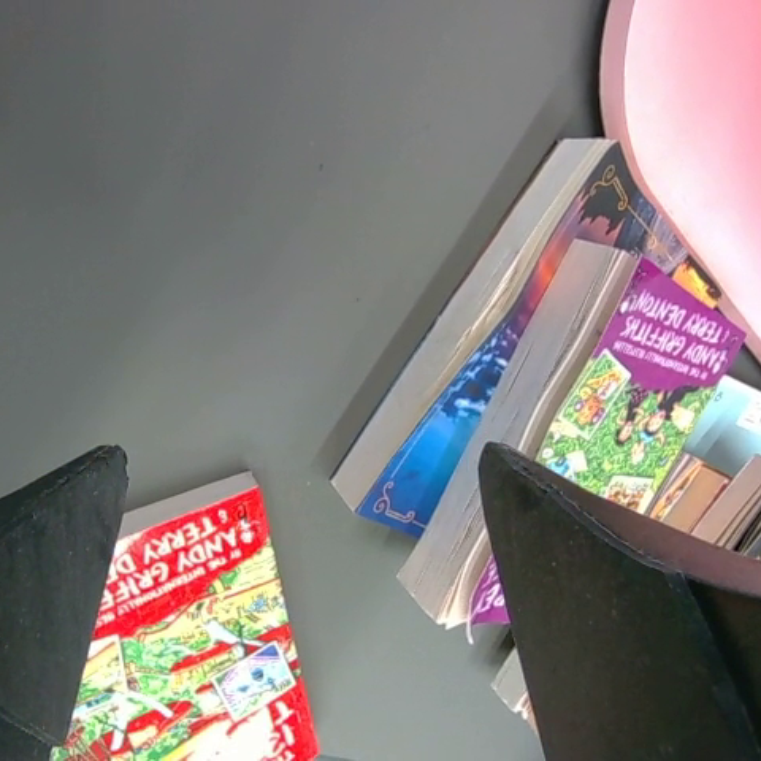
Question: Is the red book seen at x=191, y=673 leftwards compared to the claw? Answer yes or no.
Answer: yes

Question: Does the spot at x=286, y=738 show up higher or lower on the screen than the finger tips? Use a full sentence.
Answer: The spot at x=286, y=738 is lower in the photo.

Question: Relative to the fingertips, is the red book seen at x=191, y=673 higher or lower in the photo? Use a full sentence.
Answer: In the photo, the red book seen at x=191, y=673 appears lower than the fingertips.

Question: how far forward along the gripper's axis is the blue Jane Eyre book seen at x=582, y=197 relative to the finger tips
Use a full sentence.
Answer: Depth-wise, along the approach, the blue Jane Eyre book seen at x=582, y=197 lies in front of the fingers by 16.8 cm.

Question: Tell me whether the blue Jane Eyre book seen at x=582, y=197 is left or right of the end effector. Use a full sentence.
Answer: To grasp the blue Jane Eyre book seen at x=582, y=197, the jaws have to slide right.

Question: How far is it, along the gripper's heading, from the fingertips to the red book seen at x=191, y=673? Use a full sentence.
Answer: The red book seen at x=191, y=673 lies ahead of the gripper tips, along the gripper axis, by 0.5 cm.

